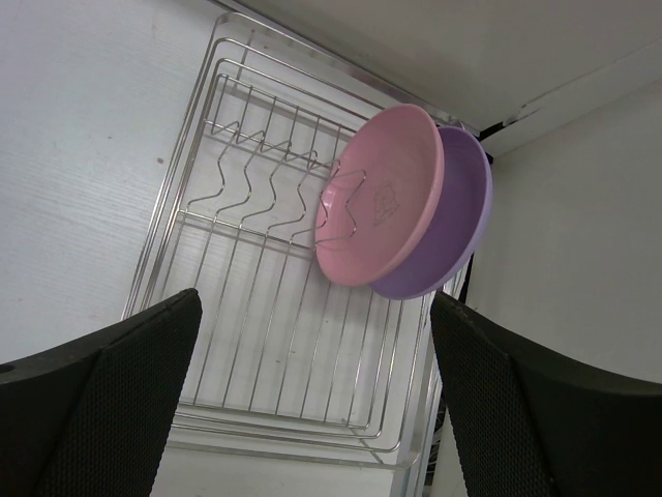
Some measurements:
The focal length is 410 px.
What's the horizontal offset of the pink plate seen at (380, 197) from the tool tip in this view, in m? Tell me briefly. Roughly 0.058 m right for the pink plate seen at (380, 197).
Camera distance of the purple plate seen at (447, 245), in m? Tell me briefly. 0.398 m, roughly.
Is the pink plate seen at (380, 197) beyond where the jaws end up after a 0.4 m advance along their pointing direction? Return a boolean. false
Tell me whether the jaws would still fall short of the dish rack seen at (313, 370) once pushed 0.083 m along their axis. Return a boolean. true
Please say if the purple plate seen at (447, 245) is on the left or right of the tool. Tell me briefly. Right!
